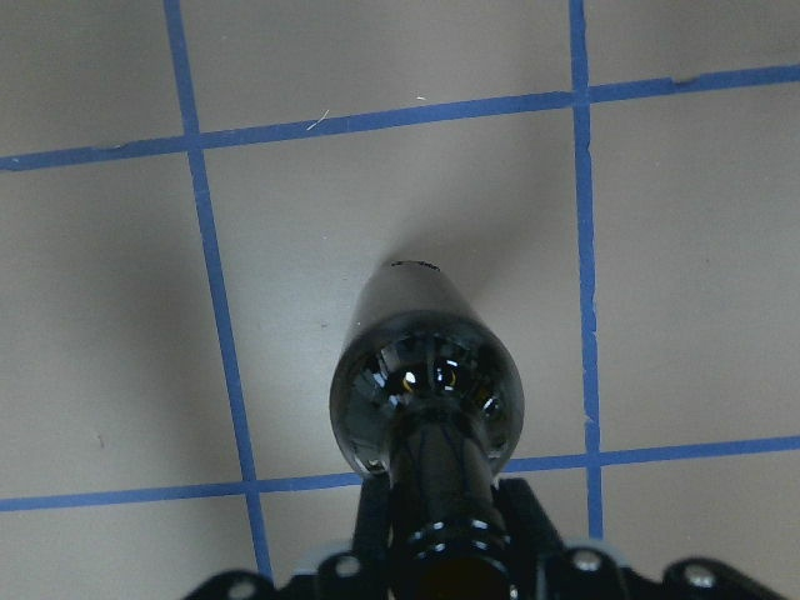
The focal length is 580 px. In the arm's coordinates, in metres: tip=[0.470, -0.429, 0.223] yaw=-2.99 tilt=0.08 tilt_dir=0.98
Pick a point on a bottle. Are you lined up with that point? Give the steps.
Bottle: pixel (426, 388)
Going straight down, the gripper lands at: (441, 335)
Error right in the picture ≈ -0.007 m
Error up in the picture ≈ 0.023 m (measured in the arm's xy plane; from this camera angle, the point appears below the landing spot)
Picture right, in the arm's axes = (cos(yaw), sin(yaw)) = (cos(-2.99), sin(-2.99)) = (-0.989, -0.151)
Picture up, in the arm's axes = (-sin(yaw), cos(yaw)) = (0.151, -0.989)
Move = error right × picture right + error up × picture up = -0.007 × (-0.989, -0.151) + 0.023 × (0.151, -0.989) = (0.010, -0.022) m
Target = tip + move = (0.470, -0.429) + (0.010, -0.022) = (0.480, -0.451) m
Length of the move = √(0.010² + (-0.022)²) = 0.024 m
Lined up (within 0.02 m)? 0.024 ≥ 0.02, so no
